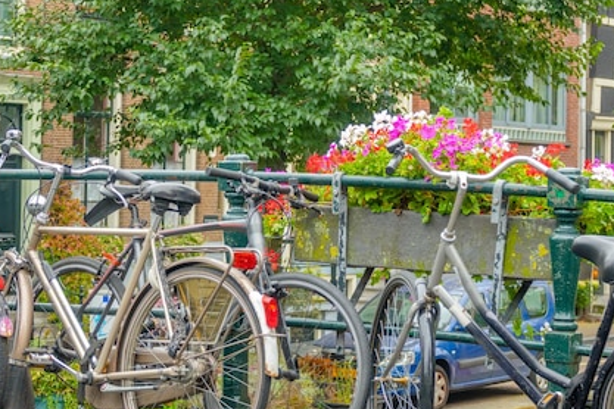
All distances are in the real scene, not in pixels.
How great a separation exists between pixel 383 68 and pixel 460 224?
20404 mm

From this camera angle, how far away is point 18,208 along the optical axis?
39055mm

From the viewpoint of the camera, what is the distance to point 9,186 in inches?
1552

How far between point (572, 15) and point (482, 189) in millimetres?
26950

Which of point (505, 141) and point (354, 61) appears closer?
point (505, 141)

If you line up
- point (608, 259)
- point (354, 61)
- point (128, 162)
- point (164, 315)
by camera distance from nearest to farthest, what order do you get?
point (608, 259), point (164, 315), point (354, 61), point (128, 162)

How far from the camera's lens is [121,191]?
9.75m

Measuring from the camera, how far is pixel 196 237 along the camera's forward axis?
11.7 meters

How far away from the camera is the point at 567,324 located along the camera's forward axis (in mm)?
8942

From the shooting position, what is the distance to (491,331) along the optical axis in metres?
9.27

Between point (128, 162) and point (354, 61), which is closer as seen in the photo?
point (354, 61)

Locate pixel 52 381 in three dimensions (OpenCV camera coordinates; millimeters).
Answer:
(-1420, 989, 13411)

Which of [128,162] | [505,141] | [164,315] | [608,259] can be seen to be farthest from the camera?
[128,162]

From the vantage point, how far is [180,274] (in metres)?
9.25

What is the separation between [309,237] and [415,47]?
21773mm

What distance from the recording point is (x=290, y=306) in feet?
32.3

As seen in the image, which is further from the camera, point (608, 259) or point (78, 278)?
point (78, 278)

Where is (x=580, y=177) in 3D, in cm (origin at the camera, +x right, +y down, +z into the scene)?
(102, -10, 899)

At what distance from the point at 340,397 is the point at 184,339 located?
1.70 meters

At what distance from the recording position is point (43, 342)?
10632 mm

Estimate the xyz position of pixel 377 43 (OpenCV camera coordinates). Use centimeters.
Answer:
(91, -207, 3101)

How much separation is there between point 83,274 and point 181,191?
4.19 ft

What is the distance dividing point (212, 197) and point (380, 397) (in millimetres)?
34021
